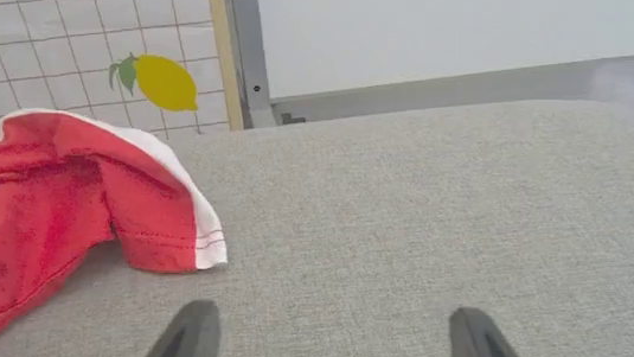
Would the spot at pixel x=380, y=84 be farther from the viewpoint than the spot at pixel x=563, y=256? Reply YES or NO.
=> YES.
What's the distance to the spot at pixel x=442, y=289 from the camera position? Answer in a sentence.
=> I'd say 25.3 centimetres.
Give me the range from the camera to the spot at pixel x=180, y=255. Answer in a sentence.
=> I'd estimate 26.4 centimetres.
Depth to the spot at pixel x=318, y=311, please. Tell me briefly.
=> Roughly 24.2 centimetres.
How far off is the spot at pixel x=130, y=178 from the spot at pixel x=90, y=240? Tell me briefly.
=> ~3.3 centimetres
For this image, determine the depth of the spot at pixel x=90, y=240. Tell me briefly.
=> Looks like 25.6 centimetres.
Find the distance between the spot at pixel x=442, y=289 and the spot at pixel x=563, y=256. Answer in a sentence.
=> It comes to 6.5 centimetres.
